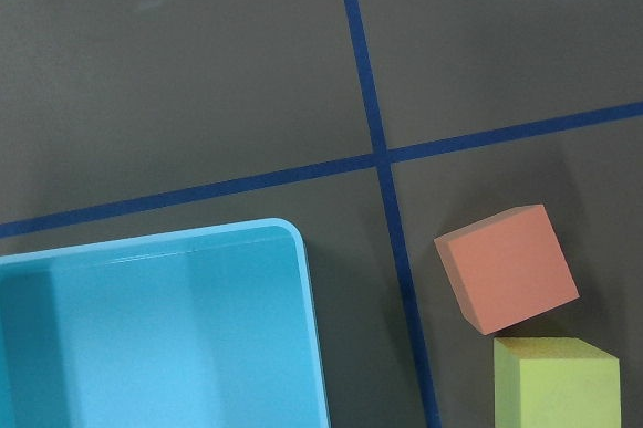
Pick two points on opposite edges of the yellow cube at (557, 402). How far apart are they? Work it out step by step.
True size ≈ 8.4 cm
Edges: (494, 402), (621, 402)
Size in pixels = 621 - 494 = 127 px
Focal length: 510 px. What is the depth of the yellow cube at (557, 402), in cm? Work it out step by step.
Depth = focal length × true size / size in pixels = 510 × 8.4 / 127 = 33.7 cm
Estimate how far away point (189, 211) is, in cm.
37.2
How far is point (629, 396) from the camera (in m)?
0.37
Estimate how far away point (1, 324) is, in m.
0.37
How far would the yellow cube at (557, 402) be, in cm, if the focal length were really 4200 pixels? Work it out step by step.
Depth = focal length × true size / size in pixels = 4200 × 8.4 / 127 = 277.8 cm
